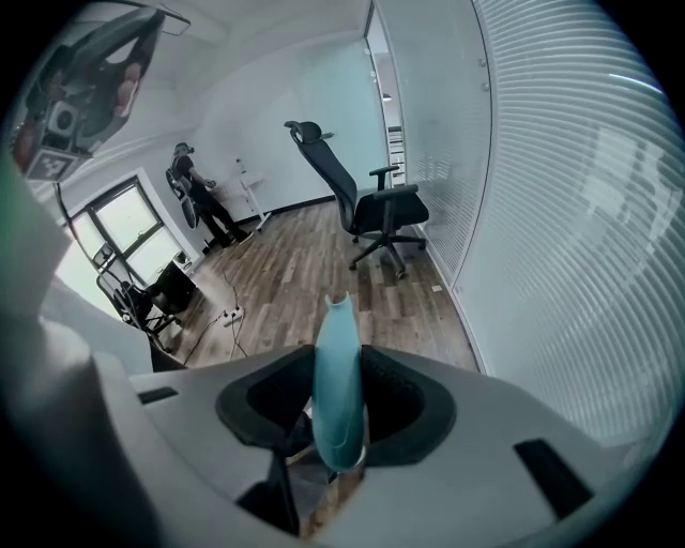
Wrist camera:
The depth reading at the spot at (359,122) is 182.1 cm.
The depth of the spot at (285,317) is 115.8 cm.
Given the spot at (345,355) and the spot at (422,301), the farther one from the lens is the spot at (422,301).
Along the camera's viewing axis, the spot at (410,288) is 109.2 cm out.
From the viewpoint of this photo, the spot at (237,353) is 98.7 cm away.
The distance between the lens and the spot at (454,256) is 89.5 cm.
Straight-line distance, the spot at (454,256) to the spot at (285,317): 125.6 cm.
